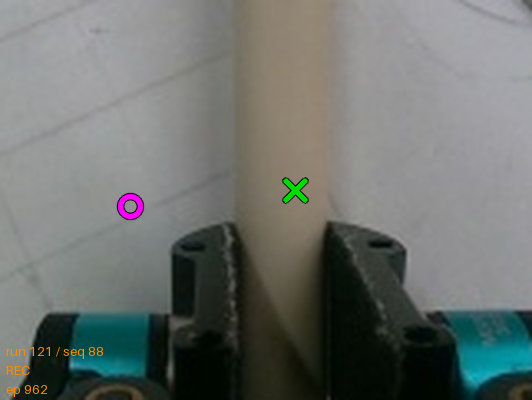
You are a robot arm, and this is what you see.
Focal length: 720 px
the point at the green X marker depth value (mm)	95
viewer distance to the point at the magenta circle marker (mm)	115
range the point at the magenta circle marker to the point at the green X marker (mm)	32
